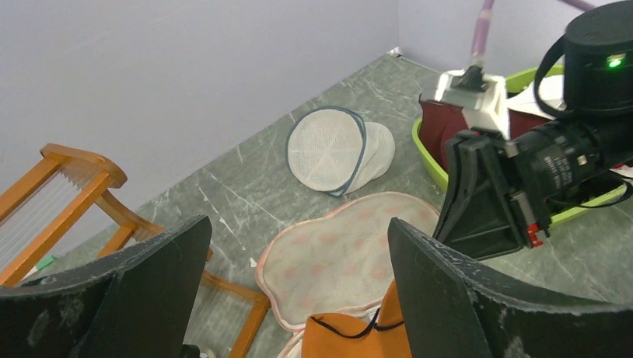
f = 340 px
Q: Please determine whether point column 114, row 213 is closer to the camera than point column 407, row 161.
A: Yes.
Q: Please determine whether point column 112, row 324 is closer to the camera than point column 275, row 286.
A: Yes.
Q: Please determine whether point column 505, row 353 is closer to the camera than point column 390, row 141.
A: Yes.
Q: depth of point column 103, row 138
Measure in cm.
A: 59.3
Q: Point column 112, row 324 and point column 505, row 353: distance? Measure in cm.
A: 8.3
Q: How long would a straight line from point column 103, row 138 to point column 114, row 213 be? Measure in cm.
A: 25.5
